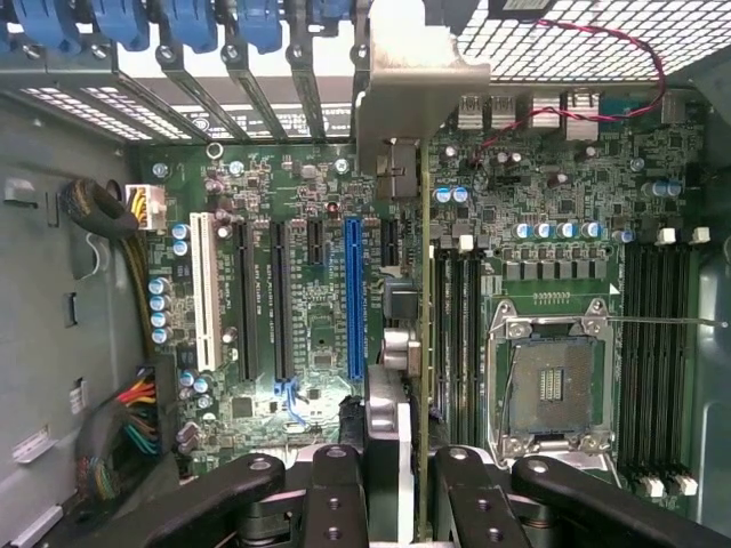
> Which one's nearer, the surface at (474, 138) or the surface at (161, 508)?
The surface at (161, 508).
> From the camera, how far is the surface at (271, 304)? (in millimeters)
256 millimeters.
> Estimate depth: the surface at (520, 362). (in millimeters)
264 millimeters.
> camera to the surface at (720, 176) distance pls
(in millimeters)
248 millimeters.
